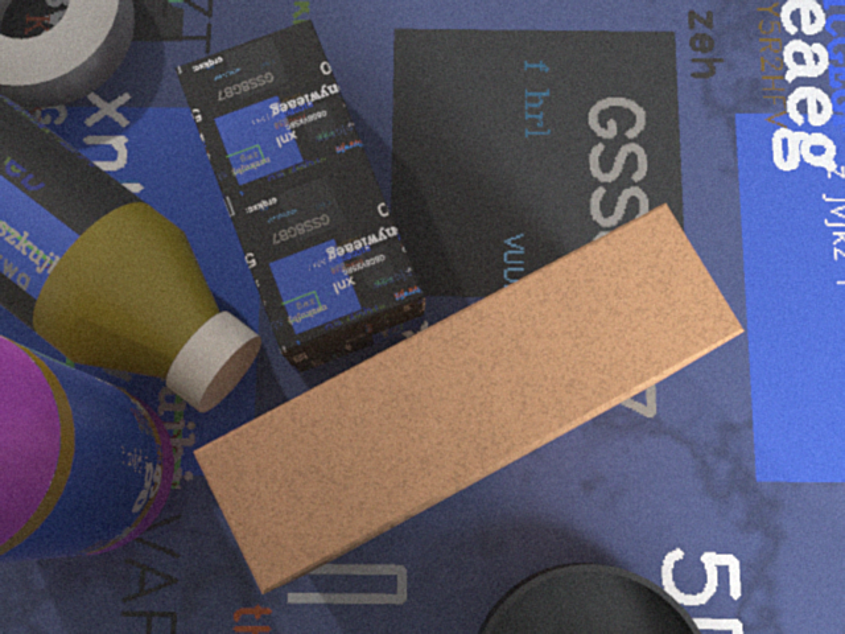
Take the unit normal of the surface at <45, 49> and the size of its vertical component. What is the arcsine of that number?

90 deg

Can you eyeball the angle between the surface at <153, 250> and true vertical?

44 deg

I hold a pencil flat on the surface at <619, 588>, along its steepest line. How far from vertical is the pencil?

90 deg

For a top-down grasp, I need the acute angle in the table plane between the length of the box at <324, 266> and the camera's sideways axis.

68 deg

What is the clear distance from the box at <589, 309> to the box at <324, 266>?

17 millimetres

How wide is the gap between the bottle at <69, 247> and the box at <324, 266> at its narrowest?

5 millimetres

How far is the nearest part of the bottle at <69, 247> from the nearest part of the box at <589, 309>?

22 millimetres

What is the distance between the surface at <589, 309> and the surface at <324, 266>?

92 millimetres

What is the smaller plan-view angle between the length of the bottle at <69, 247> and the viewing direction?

53 deg

